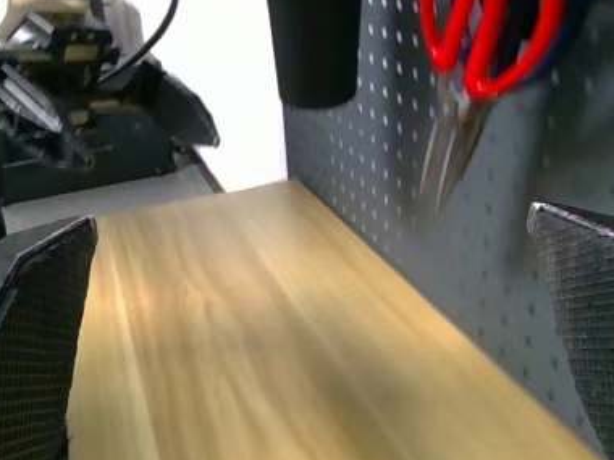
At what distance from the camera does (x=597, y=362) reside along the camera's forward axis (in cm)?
9.1

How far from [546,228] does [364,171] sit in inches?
19.36

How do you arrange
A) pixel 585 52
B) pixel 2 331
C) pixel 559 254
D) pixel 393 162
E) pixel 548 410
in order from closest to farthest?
pixel 2 331 < pixel 559 254 < pixel 585 52 < pixel 548 410 < pixel 393 162

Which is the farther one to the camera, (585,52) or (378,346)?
(378,346)

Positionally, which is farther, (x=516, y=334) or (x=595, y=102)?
(x=516, y=334)

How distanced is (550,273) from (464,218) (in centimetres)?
35.0

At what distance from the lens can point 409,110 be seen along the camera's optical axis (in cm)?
48.0

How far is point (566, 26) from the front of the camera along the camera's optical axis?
11.31 inches

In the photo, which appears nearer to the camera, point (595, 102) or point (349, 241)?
point (595, 102)

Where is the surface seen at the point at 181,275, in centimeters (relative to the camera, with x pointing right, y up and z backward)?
(-11.2, -4.0, -56.9)

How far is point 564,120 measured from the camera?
328 mm

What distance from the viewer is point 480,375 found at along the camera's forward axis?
0.429 metres

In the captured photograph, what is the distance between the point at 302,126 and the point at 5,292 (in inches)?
26.78

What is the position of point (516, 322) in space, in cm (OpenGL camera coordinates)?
(13.1, -5.8, -41.7)

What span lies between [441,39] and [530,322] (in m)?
0.180

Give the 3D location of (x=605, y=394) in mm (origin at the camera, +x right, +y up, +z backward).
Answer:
(39, -22, -89)

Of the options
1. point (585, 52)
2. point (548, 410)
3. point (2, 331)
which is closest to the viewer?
point (2, 331)

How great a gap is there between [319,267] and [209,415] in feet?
0.662

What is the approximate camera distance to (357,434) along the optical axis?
386mm

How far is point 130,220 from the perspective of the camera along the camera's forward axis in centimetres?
68.8

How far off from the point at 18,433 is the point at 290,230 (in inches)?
22.56

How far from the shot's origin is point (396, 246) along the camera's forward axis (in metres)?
0.556

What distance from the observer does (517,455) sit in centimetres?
36.6
